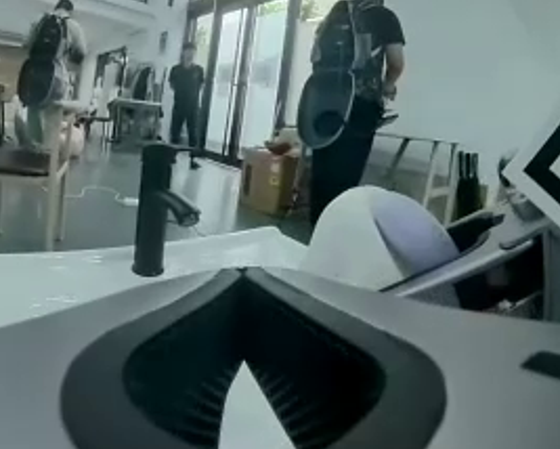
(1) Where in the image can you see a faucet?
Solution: column 152, row 208
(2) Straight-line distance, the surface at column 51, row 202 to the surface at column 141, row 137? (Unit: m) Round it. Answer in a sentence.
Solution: A string stretched from the surface at column 51, row 202 to the surface at column 141, row 137 would measure 3.8 metres.
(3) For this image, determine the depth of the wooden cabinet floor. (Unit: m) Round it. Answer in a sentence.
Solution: I can't see the wooden cabinet floor here.
